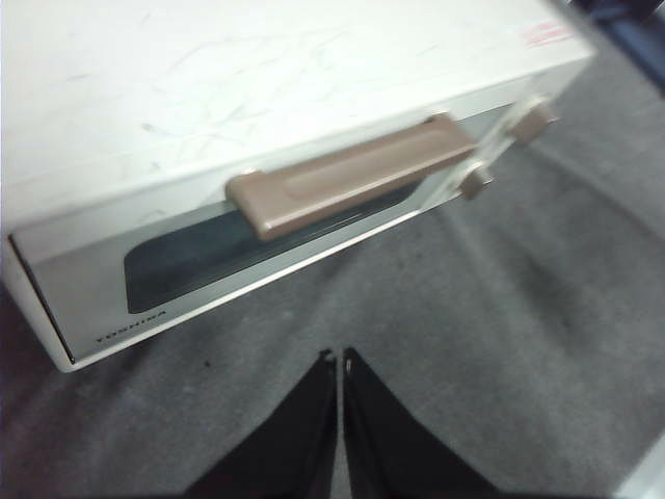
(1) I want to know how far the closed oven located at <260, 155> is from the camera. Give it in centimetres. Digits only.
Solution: 18.8
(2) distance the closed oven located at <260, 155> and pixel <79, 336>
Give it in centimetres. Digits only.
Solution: 15.0
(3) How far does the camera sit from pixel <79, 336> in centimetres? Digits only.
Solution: 25.2
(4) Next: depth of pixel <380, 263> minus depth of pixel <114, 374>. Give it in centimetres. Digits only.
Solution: 11.8
